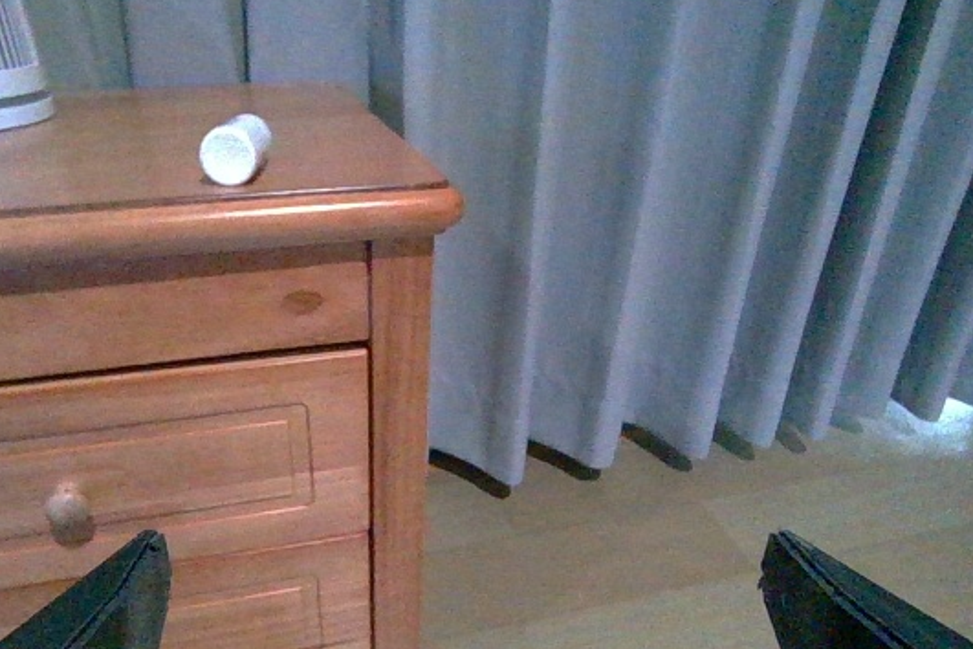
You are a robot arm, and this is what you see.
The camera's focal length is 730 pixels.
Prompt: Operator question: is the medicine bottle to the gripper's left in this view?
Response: yep

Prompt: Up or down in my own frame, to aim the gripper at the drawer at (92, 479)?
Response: down

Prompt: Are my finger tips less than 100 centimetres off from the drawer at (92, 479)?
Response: yep

